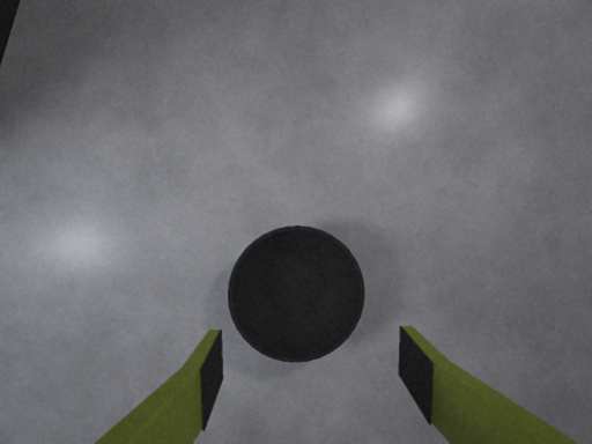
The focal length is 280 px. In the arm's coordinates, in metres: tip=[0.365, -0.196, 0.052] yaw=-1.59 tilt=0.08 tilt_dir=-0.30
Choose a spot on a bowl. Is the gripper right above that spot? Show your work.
Bowl: pixel (296, 294)
Going straight down, the gripper lands at: (298, 290)
Error right in the picture ≈ -0.001 m
Error up in the picture ≈ -0.003 m
Picture right, in the arm's axes = (cos(yaw), sin(yaw)) = (cos(-1.59), sin(-1.59)) = (-0.019, -1.000)
Picture up, in the arm's axes = (-sin(yaw), cos(yaw)) = (1.000, -0.019)
Move = error right · picture right + error up · picture up = -0.001 · (-0.019, -1.000) + (-0.003) · (1.000, -0.019) = (-0.003, 0.001) m
Goal = tip + move = (0.365, -0.196) + (-0.003, 0.001) = (0.362, -0.195) m
Distance to move = √((-0.003)² + 0.001²) = 0.003 m
Lined up (within 0.02 m)? 0.003 < 0.02, so yes
